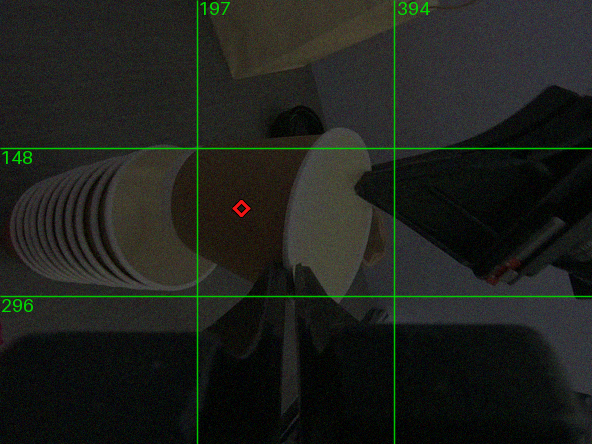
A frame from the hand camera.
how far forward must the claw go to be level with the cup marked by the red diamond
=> ~2.2 cm
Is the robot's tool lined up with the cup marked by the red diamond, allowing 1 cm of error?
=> No
